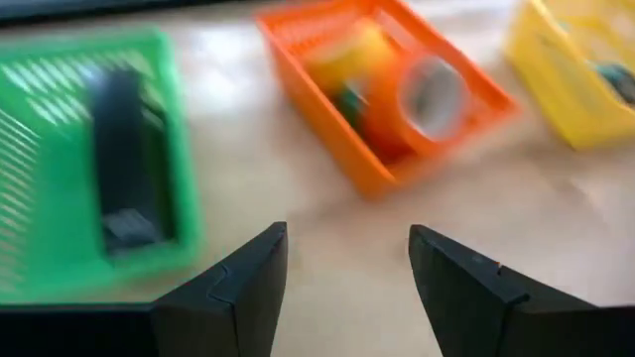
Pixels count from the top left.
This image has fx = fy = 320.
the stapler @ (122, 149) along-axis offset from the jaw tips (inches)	2.9
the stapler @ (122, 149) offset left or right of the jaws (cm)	left by 11.9
